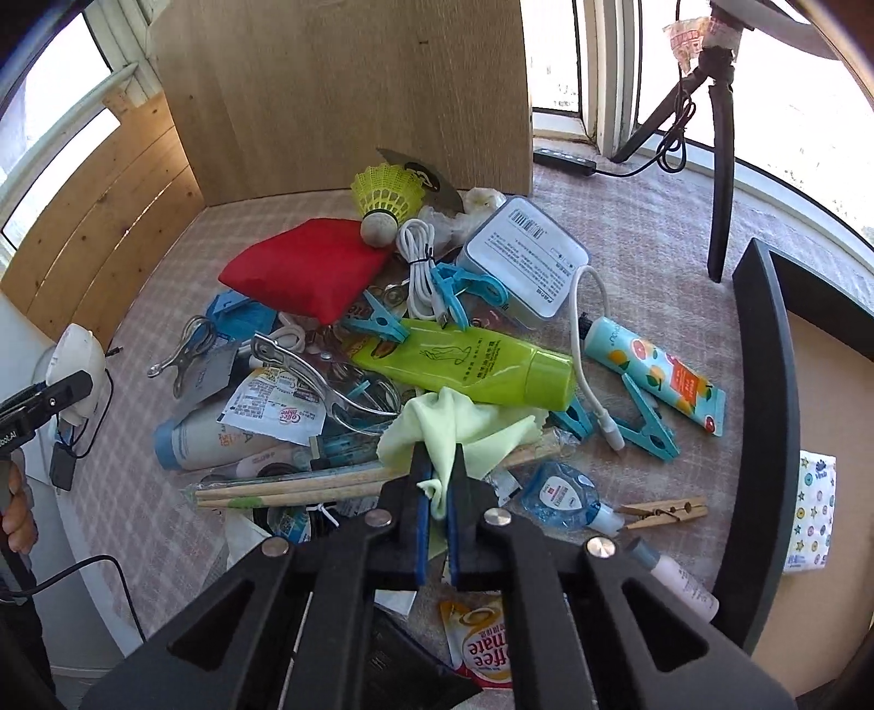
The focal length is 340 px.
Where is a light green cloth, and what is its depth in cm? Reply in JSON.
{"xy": [444, 420], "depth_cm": 12.5}
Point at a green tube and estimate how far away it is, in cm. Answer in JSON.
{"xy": [496, 368], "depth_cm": 16.0}
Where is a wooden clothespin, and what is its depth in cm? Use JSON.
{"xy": [684, 509], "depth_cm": 12.8}
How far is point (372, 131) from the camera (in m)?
0.269
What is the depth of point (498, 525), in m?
0.075
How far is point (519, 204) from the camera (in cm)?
19.6
